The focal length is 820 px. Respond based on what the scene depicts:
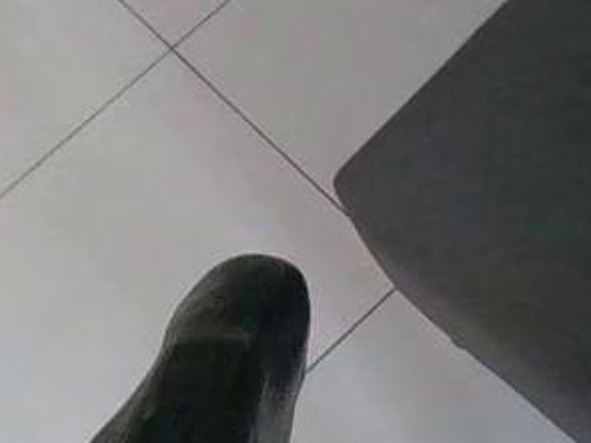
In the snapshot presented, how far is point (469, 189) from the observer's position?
1.734 feet

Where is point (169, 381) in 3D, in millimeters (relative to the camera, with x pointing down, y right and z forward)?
(14, -11, 73)

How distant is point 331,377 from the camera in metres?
0.89

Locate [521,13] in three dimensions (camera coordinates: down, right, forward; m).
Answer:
(-0.152, 0.165, 0.573)

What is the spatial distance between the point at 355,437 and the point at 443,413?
0.10 meters

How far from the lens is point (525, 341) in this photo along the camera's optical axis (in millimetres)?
481

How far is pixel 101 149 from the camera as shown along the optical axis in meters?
1.16

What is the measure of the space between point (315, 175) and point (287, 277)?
0.91 meters

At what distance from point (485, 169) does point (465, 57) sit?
97 mm

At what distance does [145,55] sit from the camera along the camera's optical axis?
1.22 m

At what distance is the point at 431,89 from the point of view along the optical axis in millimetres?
577

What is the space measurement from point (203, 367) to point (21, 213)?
1149 mm

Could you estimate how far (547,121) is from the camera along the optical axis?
1.721ft

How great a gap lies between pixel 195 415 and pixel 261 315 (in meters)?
0.02

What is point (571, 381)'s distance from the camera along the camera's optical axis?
463mm

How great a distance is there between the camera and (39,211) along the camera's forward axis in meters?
1.15

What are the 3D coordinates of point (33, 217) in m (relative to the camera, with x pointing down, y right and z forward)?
(-0.004, -0.358, 1.150)

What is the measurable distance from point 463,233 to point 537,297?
0.07m
